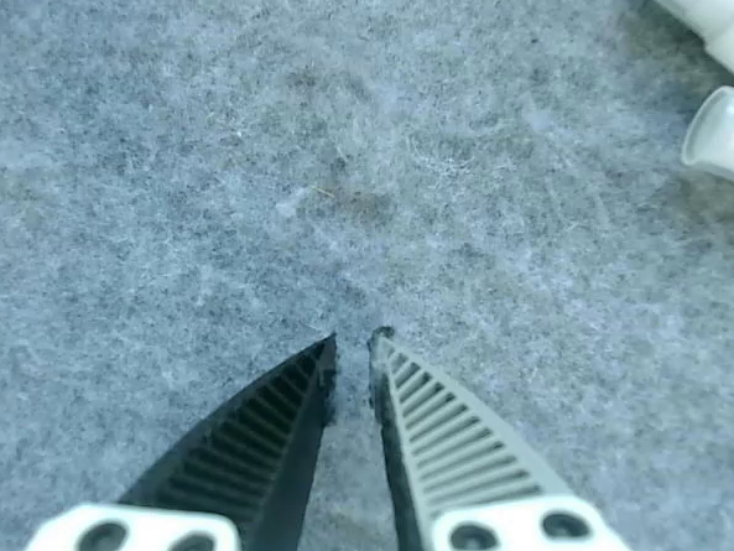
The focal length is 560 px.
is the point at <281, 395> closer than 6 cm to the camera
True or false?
false
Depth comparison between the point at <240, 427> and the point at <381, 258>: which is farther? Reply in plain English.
I think the point at <381, 258>.
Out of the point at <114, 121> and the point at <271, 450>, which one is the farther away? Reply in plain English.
It would be the point at <114, 121>.
